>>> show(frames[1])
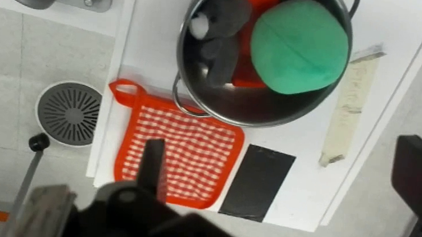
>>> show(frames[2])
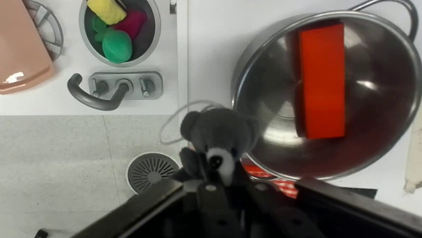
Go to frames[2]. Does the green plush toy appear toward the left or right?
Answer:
Left
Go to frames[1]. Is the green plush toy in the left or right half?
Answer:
Right
